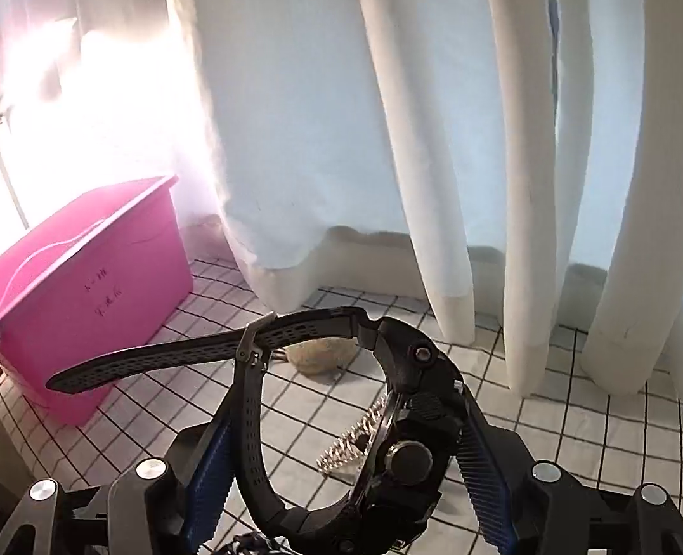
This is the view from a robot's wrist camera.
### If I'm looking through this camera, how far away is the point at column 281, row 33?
36.0 cm

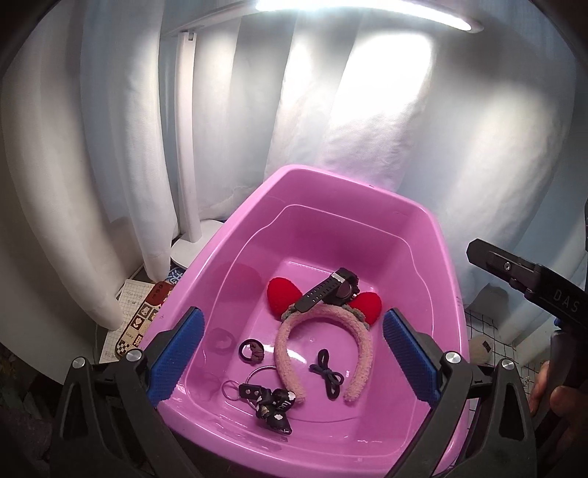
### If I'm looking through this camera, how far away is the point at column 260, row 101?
34.8 cm

